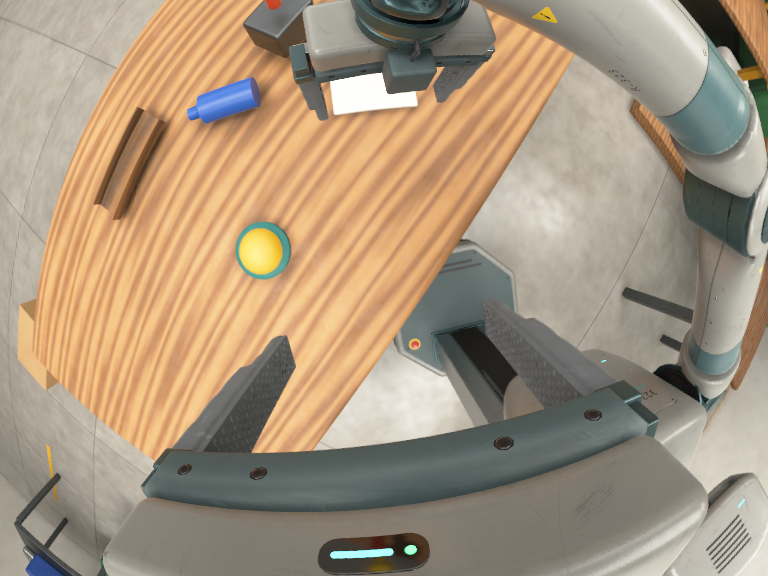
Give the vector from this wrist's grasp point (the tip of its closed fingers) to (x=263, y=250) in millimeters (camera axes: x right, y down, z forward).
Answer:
(-241, -105, 404)

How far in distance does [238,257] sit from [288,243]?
116mm

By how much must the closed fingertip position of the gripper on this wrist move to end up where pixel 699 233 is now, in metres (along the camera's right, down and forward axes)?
(0.348, -0.091, 0.028)

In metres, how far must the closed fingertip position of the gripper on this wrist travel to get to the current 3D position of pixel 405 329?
1.086

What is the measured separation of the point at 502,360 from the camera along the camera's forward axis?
96.2 centimetres

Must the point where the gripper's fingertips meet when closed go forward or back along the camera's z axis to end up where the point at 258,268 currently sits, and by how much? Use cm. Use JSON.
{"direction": "forward", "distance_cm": 41.7}

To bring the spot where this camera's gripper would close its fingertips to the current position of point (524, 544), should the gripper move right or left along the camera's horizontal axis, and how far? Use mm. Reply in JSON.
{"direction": "right", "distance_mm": 21}

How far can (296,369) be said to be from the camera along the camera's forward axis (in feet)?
2.393

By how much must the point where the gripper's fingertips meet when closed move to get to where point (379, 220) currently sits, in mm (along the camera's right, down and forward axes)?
(-11, -173, 466)

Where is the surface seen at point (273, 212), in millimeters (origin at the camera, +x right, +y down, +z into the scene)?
(-235, -161, 650)

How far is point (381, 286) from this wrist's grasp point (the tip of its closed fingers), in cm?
49.8

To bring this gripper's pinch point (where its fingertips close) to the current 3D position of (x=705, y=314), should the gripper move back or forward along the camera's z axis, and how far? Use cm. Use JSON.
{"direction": "forward", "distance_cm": 5.5}

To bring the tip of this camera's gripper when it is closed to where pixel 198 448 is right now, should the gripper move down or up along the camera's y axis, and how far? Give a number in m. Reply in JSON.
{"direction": "down", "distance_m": 0.027}

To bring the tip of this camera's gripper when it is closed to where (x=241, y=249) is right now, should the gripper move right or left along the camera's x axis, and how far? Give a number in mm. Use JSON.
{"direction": "left", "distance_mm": 292}

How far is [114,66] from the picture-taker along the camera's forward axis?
1.098m

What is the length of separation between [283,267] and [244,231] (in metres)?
0.116

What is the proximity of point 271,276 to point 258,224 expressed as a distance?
0.114m

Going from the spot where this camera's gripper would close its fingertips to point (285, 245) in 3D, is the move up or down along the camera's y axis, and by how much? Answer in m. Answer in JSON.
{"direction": "up", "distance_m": 0.119}

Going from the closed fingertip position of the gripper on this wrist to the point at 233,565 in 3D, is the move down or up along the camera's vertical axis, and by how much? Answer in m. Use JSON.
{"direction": "down", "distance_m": 0.019}

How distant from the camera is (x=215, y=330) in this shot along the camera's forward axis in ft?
2.277
